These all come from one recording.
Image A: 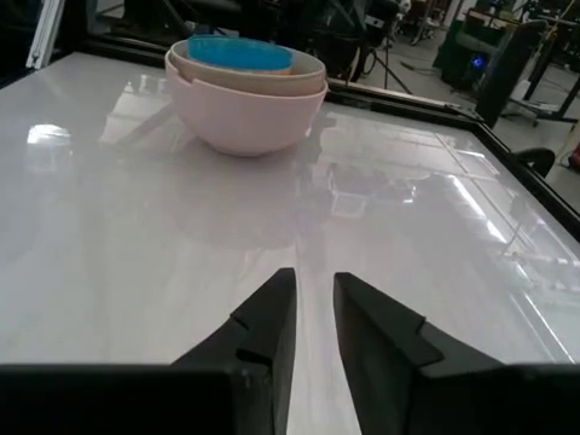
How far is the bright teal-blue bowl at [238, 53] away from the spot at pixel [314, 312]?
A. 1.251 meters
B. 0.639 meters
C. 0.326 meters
C.

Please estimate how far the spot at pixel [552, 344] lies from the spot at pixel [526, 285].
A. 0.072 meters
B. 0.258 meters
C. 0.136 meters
A.

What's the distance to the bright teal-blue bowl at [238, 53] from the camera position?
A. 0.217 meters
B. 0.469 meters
B.

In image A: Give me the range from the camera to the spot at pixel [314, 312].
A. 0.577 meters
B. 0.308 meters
B.

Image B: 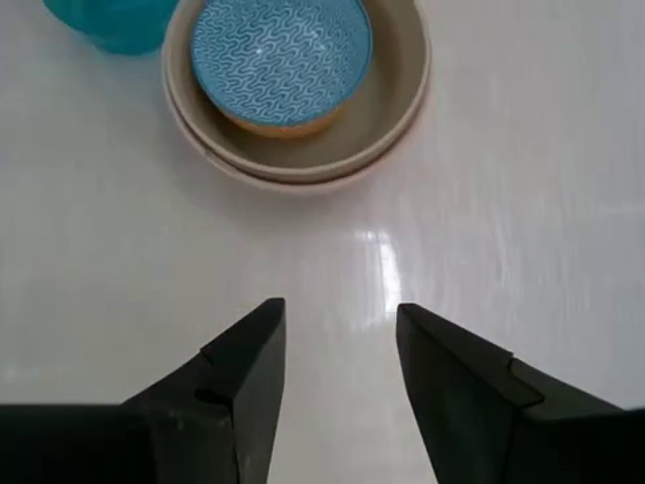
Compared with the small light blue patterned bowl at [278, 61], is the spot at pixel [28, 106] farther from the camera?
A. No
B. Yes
B.

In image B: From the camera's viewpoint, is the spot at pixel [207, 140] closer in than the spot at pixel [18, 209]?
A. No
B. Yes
B.

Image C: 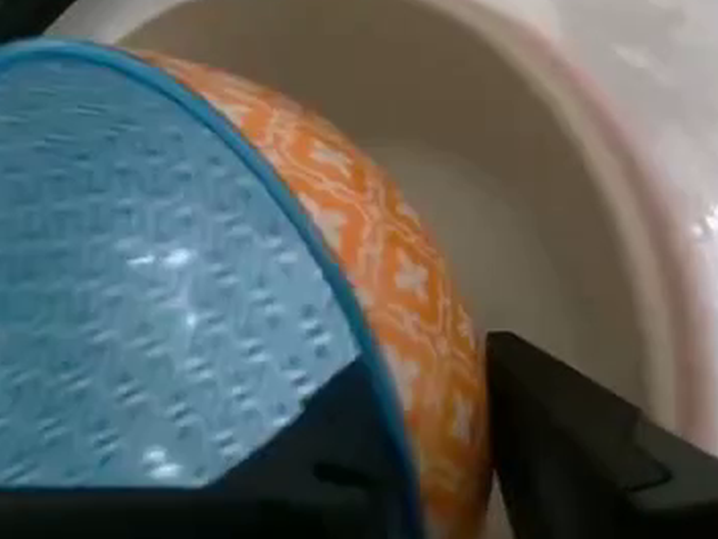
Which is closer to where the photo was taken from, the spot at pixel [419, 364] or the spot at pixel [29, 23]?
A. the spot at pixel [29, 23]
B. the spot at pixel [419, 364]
B.

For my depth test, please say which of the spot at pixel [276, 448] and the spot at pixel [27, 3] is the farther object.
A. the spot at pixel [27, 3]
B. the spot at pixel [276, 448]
A.

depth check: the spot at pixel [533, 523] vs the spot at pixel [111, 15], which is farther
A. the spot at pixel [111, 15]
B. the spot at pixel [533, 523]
A.

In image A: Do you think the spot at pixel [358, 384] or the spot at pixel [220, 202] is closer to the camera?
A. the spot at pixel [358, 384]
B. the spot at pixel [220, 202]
A.

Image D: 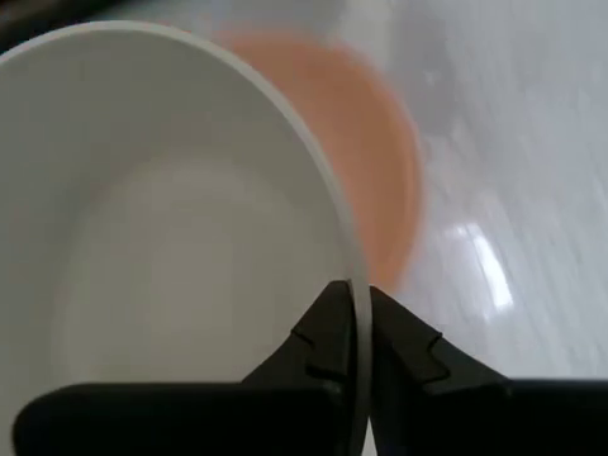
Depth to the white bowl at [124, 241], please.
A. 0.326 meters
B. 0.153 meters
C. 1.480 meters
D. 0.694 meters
B.

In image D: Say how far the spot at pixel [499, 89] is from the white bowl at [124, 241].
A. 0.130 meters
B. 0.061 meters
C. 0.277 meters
C.

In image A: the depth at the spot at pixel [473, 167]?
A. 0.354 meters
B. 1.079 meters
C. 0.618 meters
C.

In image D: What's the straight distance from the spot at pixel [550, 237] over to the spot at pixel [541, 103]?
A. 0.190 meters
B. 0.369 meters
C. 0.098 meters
C.

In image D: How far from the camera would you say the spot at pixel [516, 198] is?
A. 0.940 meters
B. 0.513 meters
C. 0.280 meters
C.

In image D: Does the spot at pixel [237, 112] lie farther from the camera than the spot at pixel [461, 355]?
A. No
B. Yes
B.

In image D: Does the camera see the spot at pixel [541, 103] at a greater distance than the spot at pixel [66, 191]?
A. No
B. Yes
B.

